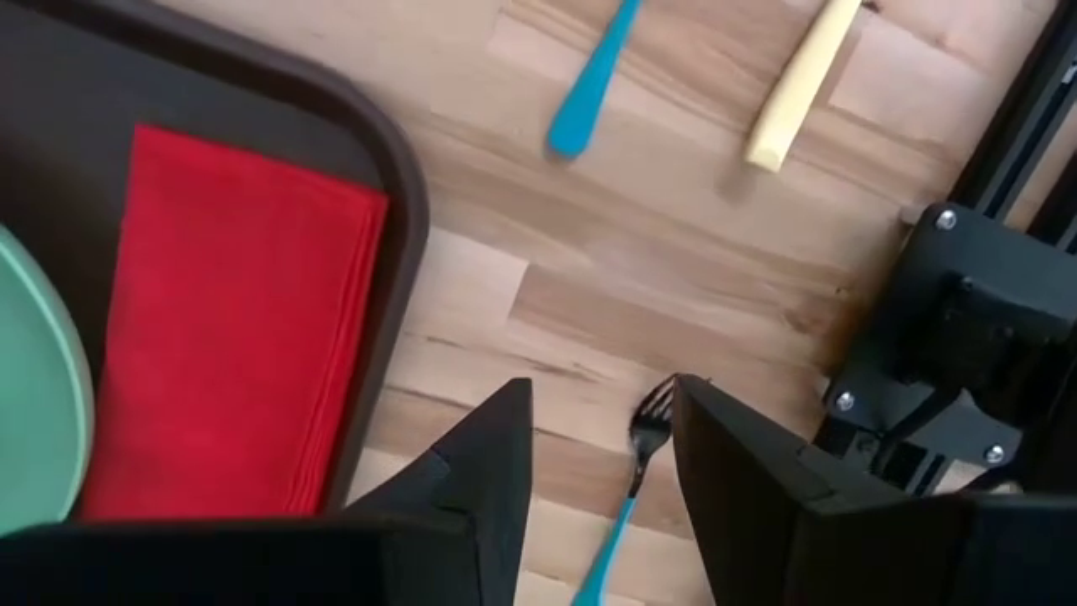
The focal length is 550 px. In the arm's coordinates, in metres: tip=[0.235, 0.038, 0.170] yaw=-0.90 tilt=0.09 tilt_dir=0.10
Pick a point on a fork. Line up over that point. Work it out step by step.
Fork: at (631, 480)
Where the gripper would land: (550, 244)
Offset right in the picture ≈ 0.050 m
Offset up in the picture ≈ -0.143 m
Picture right, in the arm's axes = (cos(yaw), sin(yaw)) = (cos(-0.90), sin(-0.90)) = (0.622, -0.783)
Picture up, in the arm's axes = (-sin(yaw), cos(yaw)) = (0.783, 0.622)
Move = offset right · picture right + offset up · picture up = 0.050 · (0.622, -0.783) + (-0.143) · (0.783, 0.622) = (-0.081, -0.128) m
Target = tip + move = (0.235, 0.038) + (-0.081, -0.128) = (0.154, -0.090) m
Length of the move = √((-0.081)² + (-0.128)²) = 0.151 m
Lined up to begin with (within 0.02 m)? 0.151 ≥ 0.02, so no
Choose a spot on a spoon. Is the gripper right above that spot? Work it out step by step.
Spoon: at (593, 88)
Where the gripper would land: (550, 244)
Offset right in the picture ≈ 0.020 m
Offset up in the picture ≈ 0.077 m
Picture right, in the arm's axes = (cos(yaw), sin(yaw)) = (cos(-0.90), sin(-0.90)) = (0.622, -0.783)
Picture up, in the arm's axes = (-sin(yaw), cos(yaw)) = (0.783, 0.622)
Move = offset right · picture right + offset up · picture up = 0.020 · (0.622, -0.783) + 0.077 · (0.783, 0.622) = (0.073, 0.032) m
Target = tip + move = (0.235, 0.038) + (0.073, 0.032) = (0.308, 0.070) m
Length of the move = √(0.073² + 0.032²) = 0.080 m
Lined up (within 0.02 m)? 0.080 ≥ 0.02, so no
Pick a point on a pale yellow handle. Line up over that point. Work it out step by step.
Pale yellow handle: at (801, 83)
Where the gripper would land: (550, 244)
Offset right in the picture ≈ 0.122 m
Offset up in the picture ≈ 0.080 m
Picture right, in the arm's axes = (cos(yaw), sin(yaw)) = (cos(-0.90), sin(-0.90)) = (0.622, -0.783)
Picture up, in the arm's axes = (-sin(yaw), cos(yaw)) = (0.783, 0.622)
Move = offset right · picture right + offset up · picture up = 0.122 · (0.622, -0.783) + 0.080 · (0.783, 0.622) = (0.139, -0.046) m
Target = tip + move = (0.235, 0.038) + (0.139, -0.046) = (0.374, -0.008) m
Length of the move = √(0.139² + (-0.046)²) = 0.146 m
Lined up to begin with (within 0.02 m)? 0.146 ≥ 0.02, so no
